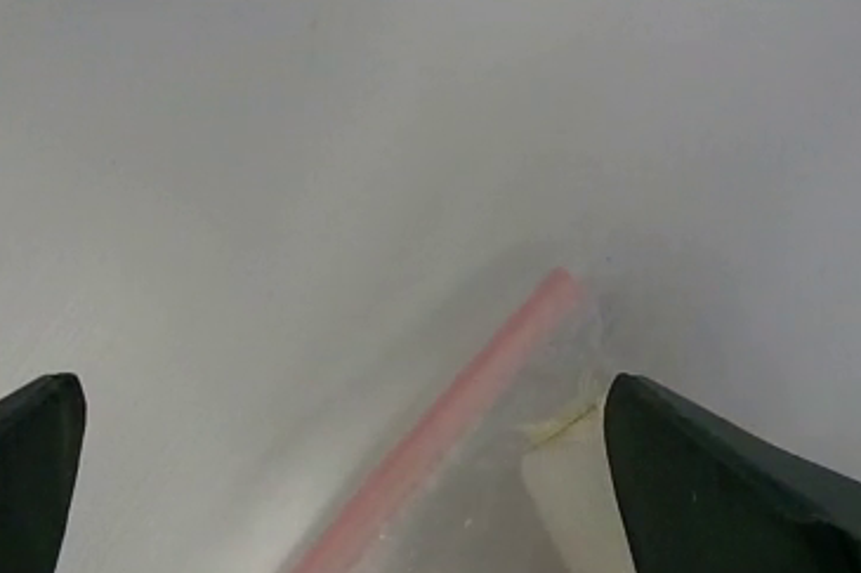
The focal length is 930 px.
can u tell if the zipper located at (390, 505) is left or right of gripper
Right
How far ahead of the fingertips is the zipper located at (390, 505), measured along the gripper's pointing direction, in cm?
9.1 cm
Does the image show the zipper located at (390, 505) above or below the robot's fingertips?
Below
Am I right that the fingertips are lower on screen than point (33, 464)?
No
